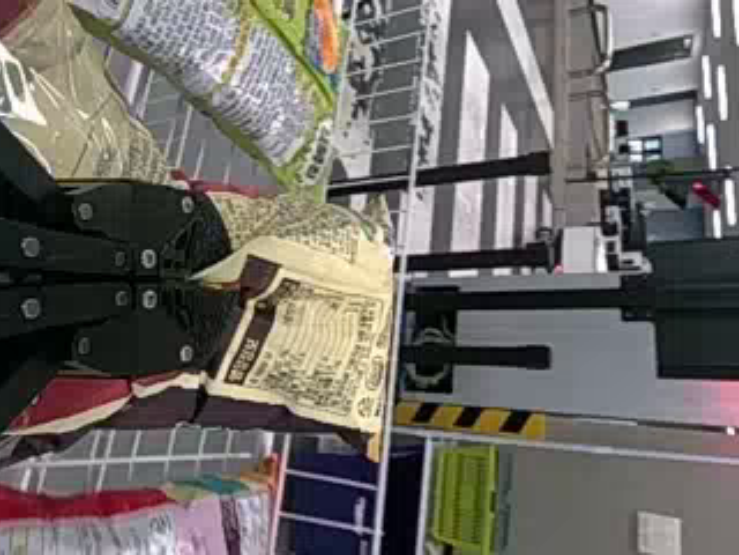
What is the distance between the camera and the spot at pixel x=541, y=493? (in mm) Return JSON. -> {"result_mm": 1746}
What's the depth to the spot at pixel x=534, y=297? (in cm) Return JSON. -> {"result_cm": 124.7}
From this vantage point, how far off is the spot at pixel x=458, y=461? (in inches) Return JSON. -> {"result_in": 65.2}
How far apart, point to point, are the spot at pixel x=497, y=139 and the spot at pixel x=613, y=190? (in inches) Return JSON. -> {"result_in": 221.7}
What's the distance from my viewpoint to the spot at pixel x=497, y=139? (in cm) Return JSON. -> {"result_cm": 417.6}
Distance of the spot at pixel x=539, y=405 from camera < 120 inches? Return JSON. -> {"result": true}
